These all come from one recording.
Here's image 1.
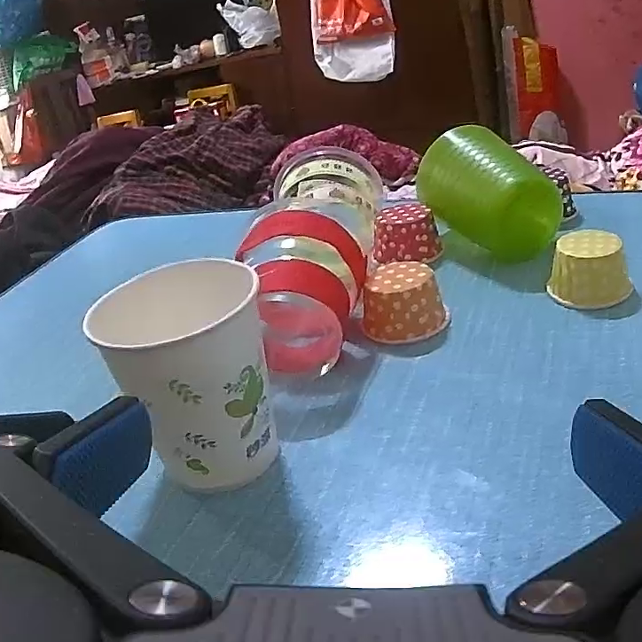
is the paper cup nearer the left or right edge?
left
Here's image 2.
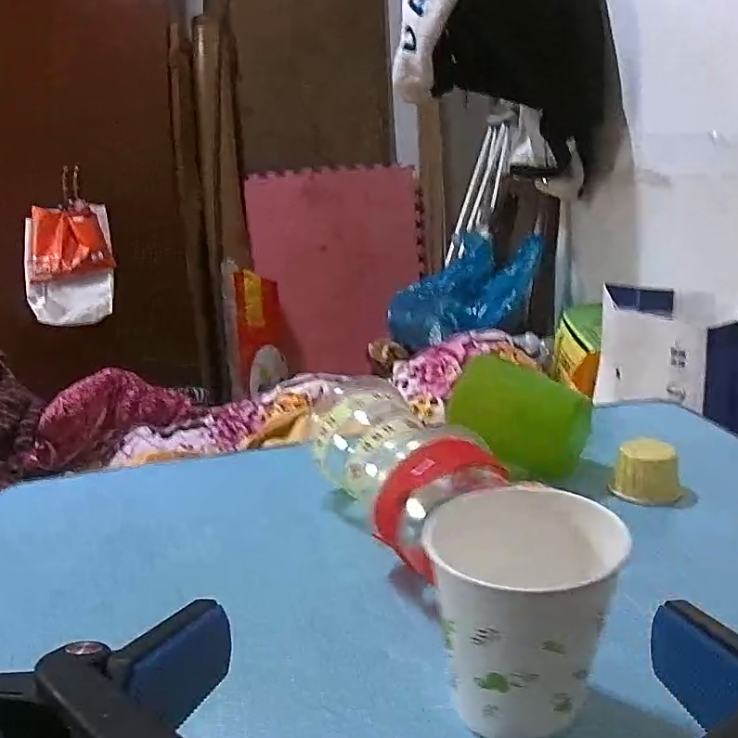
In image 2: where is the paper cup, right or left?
right
